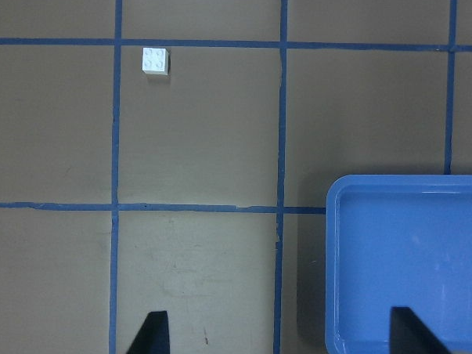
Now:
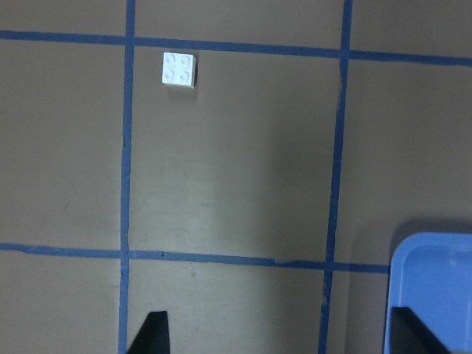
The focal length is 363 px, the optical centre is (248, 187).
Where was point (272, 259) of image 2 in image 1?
[234, 206]
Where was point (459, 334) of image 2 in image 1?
[389, 262]
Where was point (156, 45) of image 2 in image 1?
[138, 44]
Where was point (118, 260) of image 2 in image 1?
[110, 212]
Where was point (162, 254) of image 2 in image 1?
[145, 205]
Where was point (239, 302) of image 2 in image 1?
[208, 243]
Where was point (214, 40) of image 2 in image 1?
[182, 38]
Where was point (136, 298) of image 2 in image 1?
[125, 243]
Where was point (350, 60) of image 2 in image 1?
[288, 49]
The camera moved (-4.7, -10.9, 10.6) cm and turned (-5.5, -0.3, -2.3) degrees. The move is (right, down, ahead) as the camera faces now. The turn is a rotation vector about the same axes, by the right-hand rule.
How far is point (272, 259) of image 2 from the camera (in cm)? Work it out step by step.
Match in image 1: (234, 206)
Lens distortion: small
Corrected for the turn = (234, 206) rotated by (5.5, 0.3, 2.3) degrees = (236, 171)
Parallax in y = 171 - 259 = -88 px
Pixels from centre = 171 - 187 = -16 px
Depth = (focal length * move down - pixels from centre * move ahead) / parallax = (363 * (-10.9) - (-16) * 10.6) / (-88) = (-3956.7 - (-169.6)) / (-88) = -3787.1 / (-88) = 43.0 cm
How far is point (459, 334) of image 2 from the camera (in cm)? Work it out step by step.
Match in image 1: (389, 262)
Lens distortion: small
Corrected for the turn = (389, 262) rotated by (5.5, 0.3, 2.3) degrees = (387, 232)
Parallax in y = 232 - 334 = -102 px
Pixels from centre = 232 - 187 = 45 px
Depth = (focal length * move down - pixels from centre * move ahead) / parallax = (363 * (-10.9) - 45 * 10.6) / (-102) = (-3956.7 - 477) / (-102) = -4433.7 / (-102) = 43.5 cm
